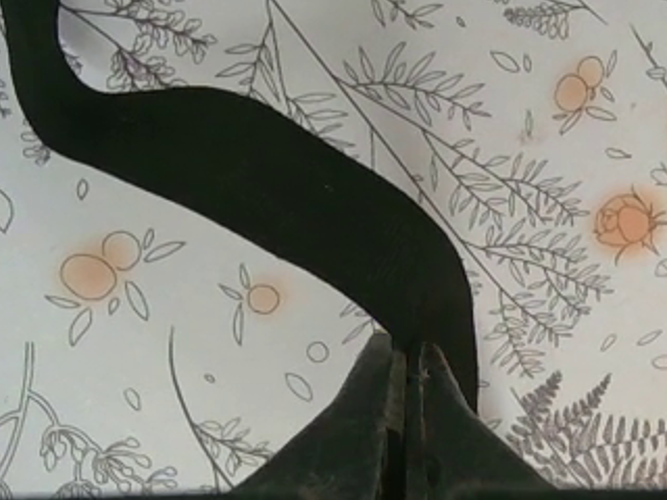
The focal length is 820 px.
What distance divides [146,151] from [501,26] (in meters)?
0.092

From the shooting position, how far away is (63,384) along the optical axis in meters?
0.206

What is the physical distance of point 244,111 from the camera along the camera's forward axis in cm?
19.2

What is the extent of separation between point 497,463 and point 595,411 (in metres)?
0.186

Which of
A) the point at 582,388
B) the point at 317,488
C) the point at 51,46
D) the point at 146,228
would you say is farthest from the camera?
the point at 582,388

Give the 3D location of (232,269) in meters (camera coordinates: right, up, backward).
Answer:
(-0.025, -0.005, -0.207)

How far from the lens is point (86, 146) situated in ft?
0.608

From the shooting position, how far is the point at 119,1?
17.8 centimetres

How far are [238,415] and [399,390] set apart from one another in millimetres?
116

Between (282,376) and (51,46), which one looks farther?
(282,376)

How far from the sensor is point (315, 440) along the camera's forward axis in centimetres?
9.6

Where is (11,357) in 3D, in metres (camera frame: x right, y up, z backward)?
(-0.076, -0.026, -0.200)

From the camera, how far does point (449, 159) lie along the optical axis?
0.695ft

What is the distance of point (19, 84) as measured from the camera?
0.178m

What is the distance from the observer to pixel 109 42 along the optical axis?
0.180m

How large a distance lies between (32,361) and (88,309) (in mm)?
19

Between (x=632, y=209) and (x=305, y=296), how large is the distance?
0.099 m

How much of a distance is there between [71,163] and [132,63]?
0.086ft

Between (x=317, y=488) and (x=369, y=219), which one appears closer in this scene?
(x=317, y=488)

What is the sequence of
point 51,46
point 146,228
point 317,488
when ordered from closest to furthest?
point 317,488
point 51,46
point 146,228

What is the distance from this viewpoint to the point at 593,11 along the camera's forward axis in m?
0.207

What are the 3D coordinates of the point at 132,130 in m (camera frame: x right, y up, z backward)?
(-0.045, 0.027, -0.186)
